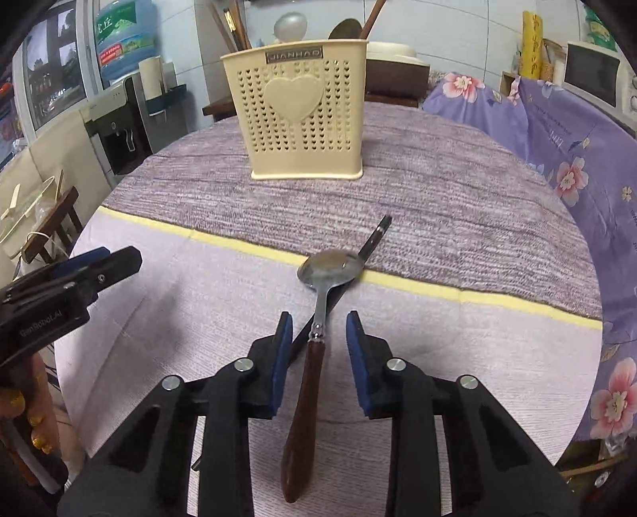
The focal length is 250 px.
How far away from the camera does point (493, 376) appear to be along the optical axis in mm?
112

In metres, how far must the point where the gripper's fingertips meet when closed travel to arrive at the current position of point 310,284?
0.042

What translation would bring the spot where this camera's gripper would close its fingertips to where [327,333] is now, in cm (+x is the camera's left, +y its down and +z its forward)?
(-0.4, 1.2, 1.9)

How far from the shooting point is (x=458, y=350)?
0.129 meters

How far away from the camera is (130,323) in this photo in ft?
0.508

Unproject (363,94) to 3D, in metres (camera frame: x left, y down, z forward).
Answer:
(-0.042, -0.155, 0.195)

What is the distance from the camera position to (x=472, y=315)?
5.66 inches

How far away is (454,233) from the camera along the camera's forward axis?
200 mm

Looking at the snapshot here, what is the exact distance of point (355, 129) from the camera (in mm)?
223

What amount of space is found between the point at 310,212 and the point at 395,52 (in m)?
0.649

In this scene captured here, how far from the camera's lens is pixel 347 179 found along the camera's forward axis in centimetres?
26.6

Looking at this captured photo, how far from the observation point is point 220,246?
20.8 centimetres

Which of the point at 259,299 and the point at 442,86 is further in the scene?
the point at 442,86

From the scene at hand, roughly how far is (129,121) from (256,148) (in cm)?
83.6

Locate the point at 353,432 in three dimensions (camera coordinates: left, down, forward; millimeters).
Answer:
(-18, 94, 105)

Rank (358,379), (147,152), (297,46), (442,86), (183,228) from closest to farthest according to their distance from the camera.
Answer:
1. (358,379)
2. (297,46)
3. (183,228)
4. (442,86)
5. (147,152)

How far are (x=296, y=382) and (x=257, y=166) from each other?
238 millimetres

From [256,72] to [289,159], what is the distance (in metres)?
0.107

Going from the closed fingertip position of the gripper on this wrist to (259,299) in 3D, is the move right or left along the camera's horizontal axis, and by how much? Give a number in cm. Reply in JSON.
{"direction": "left", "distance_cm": 4.4}

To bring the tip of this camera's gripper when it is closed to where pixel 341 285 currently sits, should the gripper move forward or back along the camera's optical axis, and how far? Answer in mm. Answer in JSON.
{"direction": "forward", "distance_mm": 42}

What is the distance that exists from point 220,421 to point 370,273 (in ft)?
0.480

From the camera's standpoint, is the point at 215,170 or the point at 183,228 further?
the point at 215,170

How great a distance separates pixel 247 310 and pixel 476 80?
870 mm

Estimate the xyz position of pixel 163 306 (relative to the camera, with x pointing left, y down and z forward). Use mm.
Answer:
(126, 40, 166)

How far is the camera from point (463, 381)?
6.2cm

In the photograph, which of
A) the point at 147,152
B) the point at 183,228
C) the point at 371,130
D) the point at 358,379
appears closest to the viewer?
the point at 358,379

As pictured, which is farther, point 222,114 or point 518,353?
point 222,114
